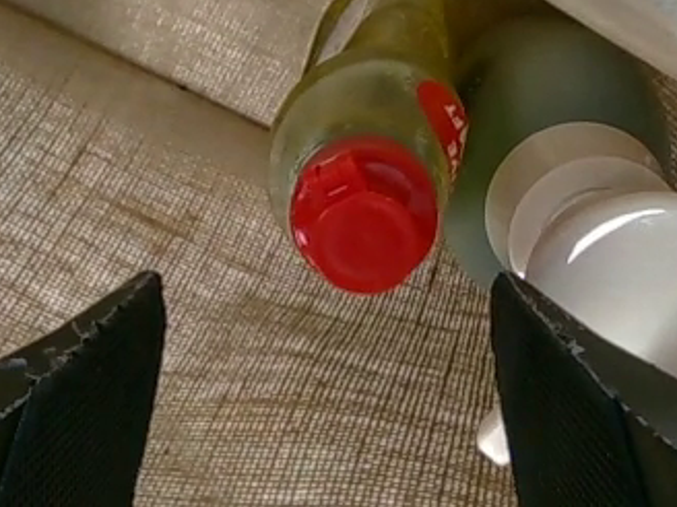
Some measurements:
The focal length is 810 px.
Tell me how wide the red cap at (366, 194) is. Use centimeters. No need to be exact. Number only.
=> 3
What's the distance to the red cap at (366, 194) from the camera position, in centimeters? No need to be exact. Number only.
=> 15
